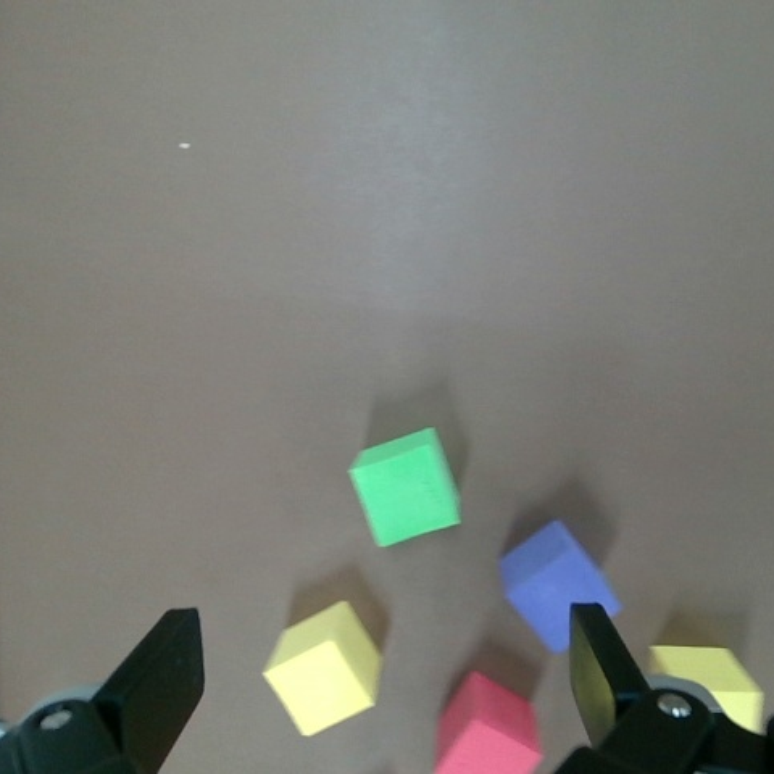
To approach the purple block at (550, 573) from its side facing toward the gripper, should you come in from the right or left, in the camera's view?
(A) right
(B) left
B
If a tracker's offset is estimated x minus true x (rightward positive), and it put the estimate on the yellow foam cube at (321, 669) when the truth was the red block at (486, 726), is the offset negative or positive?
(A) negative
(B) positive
A
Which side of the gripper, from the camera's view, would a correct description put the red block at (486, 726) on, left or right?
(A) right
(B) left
A
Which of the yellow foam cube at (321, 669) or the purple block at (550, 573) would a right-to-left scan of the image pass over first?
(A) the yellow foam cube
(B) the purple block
B
